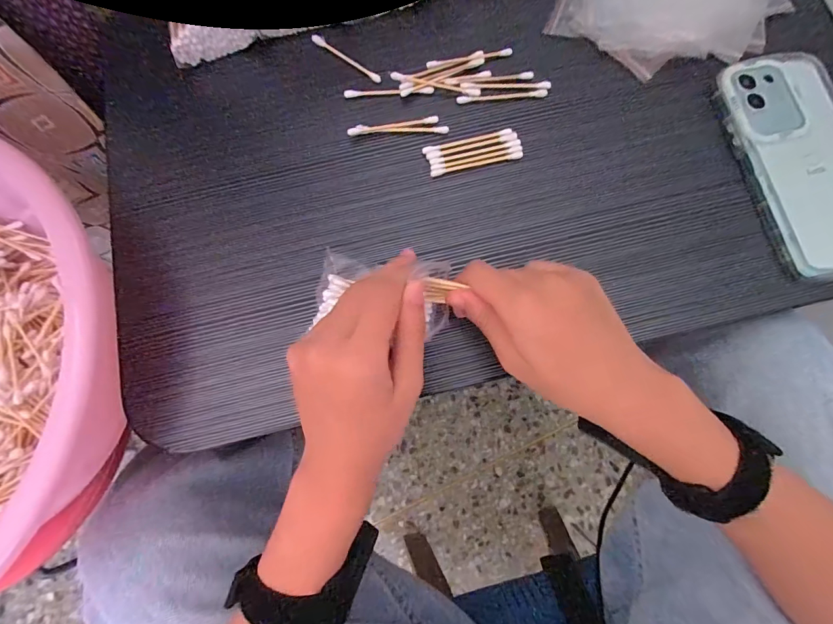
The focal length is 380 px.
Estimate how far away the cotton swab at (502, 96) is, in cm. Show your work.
Opposite edges: (456, 101), (548, 93)
Real size: about 7.2 cm
Size in the image = sqrt((548 - 456)^2 + (101 - 93)^2) = 92 px
Distance = focal length * real size / size in the image = 380 * 7.2 / 92 = 29.7 cm
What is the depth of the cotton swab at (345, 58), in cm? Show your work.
Opposite edges: (311, 36), (381, 81)
Real size: about 6.7 cm
Size in the image = sqrt((381 - 311)^2 + (81 - 36)^2) = 83 px
Distance = focal length * real size / size in the image = 380 * 6.7 / 83 = 30.7 cm
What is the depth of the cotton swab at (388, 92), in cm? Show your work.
Opposite edges: (342, 94), (434, 91)
Real size: about 7.1 cm
Size in the image = sqrt((434 - 342)^2 + (94 - 91)^2) = 92 px
Distance = focal length * real size / size in the image = 380 * 7.1 / 92 = 29.3 cm
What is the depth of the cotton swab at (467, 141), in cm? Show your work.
Opposite edges: (422, 152), (512, 130)
Real size: about 7.0 cm
Size in the image = sqrt((512 - 422)^2 + (152 - 130)^2) = 93 px
Distance = focal length * real size / size in the image = 380 * 7.0 / 93 = 28.6 cm
